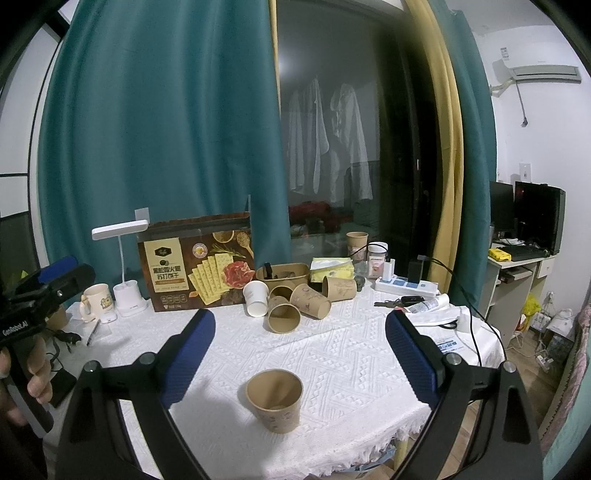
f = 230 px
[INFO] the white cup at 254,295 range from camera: 570mm
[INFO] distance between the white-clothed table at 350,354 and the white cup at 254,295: 286mm
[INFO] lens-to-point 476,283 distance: 822mm
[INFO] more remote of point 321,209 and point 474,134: point 321,209
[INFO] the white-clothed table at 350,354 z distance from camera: 409mm
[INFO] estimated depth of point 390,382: 319mm
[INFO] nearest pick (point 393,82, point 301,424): point 301,424
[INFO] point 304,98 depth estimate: 1051mm
